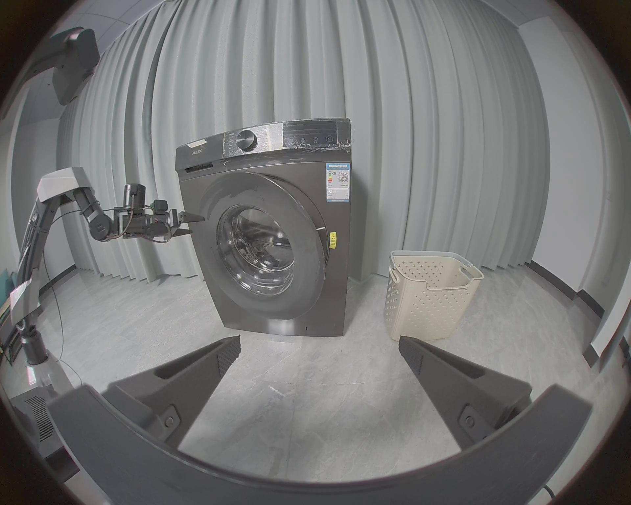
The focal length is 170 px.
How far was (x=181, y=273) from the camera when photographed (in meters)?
1.199

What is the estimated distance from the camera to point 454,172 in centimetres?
84.9

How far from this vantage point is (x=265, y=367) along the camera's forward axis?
604 millimetres

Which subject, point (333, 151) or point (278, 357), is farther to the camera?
point (278, 357)

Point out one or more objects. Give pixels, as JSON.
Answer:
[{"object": "machine", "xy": [276, 230]}]

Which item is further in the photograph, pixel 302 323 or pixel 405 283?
pixel 302 323

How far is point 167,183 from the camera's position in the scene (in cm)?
94.5

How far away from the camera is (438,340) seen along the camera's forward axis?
648 mm

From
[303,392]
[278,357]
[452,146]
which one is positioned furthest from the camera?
[452,146]

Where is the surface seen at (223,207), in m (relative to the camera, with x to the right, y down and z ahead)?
(-0.290, -0.141, 0.491)

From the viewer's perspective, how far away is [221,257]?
0.569 meters

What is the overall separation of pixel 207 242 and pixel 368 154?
2.976 feet

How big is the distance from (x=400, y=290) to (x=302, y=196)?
1.625ft

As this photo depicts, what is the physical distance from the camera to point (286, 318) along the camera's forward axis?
546 millimetres

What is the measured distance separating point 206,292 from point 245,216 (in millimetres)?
832

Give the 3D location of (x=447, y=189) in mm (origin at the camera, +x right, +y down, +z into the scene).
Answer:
(868, -409, 909)

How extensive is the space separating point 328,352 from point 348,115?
1.231 m

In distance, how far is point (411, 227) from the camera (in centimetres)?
104.3
